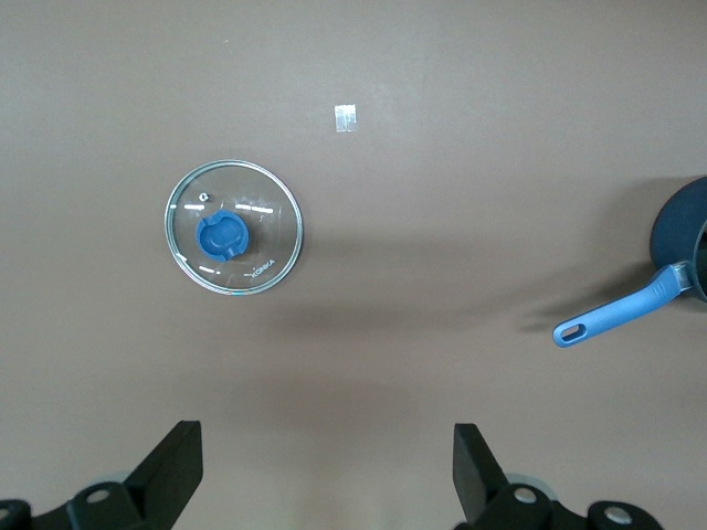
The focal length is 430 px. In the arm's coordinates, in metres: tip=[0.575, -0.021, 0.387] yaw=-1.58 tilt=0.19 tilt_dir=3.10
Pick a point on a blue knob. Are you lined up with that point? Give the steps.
Blue knob: pixel (222, 232)
Spot straight below the gripper: (350, 233)
Error right in the image ≈ -0.147 m
Error up in the image ≈ 0.013 m
Image right, in the arm's axes = (cos(yaw), sin(yaw)) = (cos(-1.58), sin(-1.58)) = (-0.009, -1.000)
Image up, in the arm's axes = (-sin(yaw), cos(yaw)) = (1.000, -0.009)
Move = error right × image right + error up × image up = -0.147 × (-0.009, -1.000) + 0.013 × (1.000, -0.009) = (0.014, 0.147) m
Goal = tip + move = (0.575, -0.021) + (0.014, 0.147) = (0.589, 0.126) m
Length of the move = √(0.014² + 0.147²) = 0.148 m
Lined up (within 0.02 m)? 0.148 ≥ 0.02, so no
